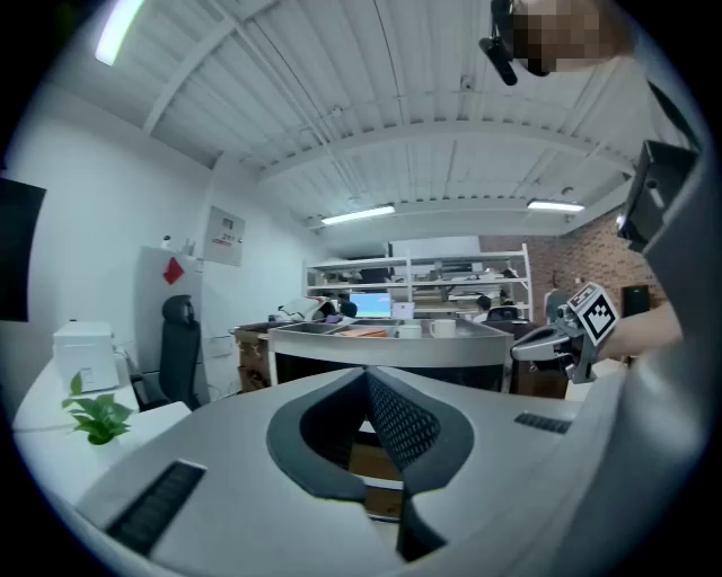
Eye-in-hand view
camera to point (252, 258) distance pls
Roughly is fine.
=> I'd estimate 1.9 m.
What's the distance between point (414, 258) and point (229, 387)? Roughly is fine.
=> About 3.0 m, straight-line.
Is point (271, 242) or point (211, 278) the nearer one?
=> Point (211, 278), I think.
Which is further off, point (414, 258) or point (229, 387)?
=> Point (414, 258) is the more distant one.
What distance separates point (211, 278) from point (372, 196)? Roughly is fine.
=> I'd say 2.5 m.
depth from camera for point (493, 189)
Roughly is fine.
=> Estimated at 2.1 m.
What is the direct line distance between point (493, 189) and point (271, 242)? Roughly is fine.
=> approx 3.6 m
